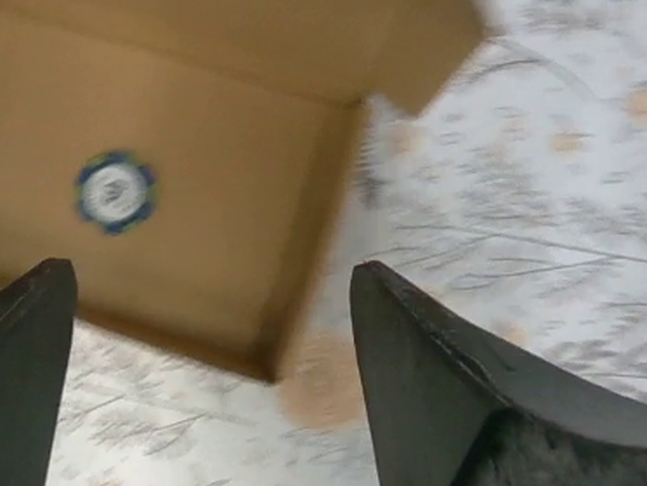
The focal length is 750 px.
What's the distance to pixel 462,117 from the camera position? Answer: 37.2 cm
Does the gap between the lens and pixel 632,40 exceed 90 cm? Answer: No
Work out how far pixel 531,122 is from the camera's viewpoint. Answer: 37.4 cm
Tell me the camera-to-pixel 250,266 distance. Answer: 36.0 cm
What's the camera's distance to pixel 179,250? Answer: 35.7 cm
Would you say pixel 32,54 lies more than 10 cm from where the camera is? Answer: Yes
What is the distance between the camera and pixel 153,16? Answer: 32.0 cm
